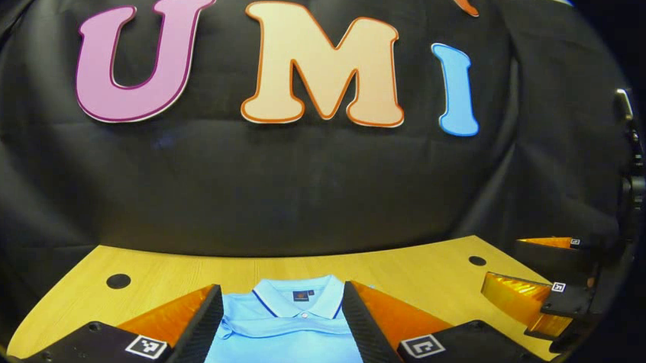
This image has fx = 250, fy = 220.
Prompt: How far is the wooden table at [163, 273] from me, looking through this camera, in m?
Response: 0.375 m

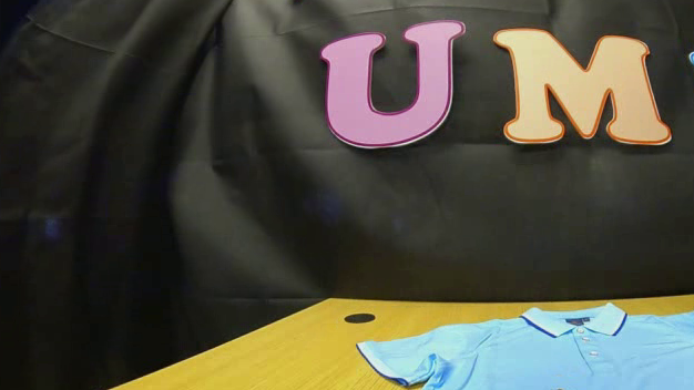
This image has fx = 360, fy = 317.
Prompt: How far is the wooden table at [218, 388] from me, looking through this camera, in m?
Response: 0.312 m

